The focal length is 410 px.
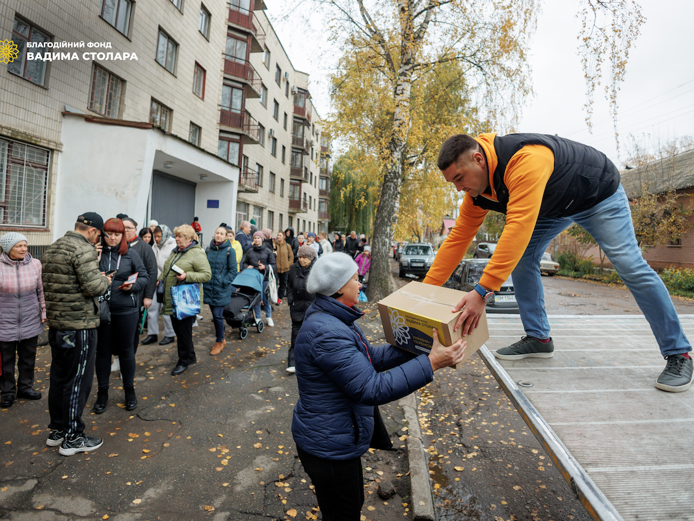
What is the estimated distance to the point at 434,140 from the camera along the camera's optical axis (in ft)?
50.0

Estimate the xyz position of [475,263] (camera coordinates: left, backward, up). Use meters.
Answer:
(-3.44, -11.02, -0.08)

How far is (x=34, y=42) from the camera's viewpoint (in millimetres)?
11034

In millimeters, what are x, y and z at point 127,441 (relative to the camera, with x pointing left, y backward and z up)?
(2166, -4015, -1783)

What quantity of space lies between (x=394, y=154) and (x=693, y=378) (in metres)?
10.2

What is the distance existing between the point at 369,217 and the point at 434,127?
20788 mm

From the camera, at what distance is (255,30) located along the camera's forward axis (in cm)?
2465

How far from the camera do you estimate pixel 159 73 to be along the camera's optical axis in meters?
16.2

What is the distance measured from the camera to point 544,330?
126 inches

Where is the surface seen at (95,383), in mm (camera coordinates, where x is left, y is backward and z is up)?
(3459, -5597, -1691)

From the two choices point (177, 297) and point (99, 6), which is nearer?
point (177, 297)

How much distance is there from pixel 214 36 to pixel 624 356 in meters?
22.7

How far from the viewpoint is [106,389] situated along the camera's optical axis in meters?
4.69

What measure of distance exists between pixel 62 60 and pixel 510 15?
42.1 ft

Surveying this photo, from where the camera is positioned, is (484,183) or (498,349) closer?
(484,183)

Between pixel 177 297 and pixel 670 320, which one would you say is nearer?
pixel 670 320

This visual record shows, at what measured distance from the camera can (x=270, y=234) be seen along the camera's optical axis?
35.7ft

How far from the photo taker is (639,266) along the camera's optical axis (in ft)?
8.44

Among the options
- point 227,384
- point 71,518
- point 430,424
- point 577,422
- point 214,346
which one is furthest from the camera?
point 214,346

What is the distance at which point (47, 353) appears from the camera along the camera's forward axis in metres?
6.53

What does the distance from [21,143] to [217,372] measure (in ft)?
30.0

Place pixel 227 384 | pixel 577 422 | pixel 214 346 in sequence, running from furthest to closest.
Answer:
pixel 214 346
pixel 227 384
pixel 577 422

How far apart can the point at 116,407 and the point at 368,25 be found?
39.0 ft
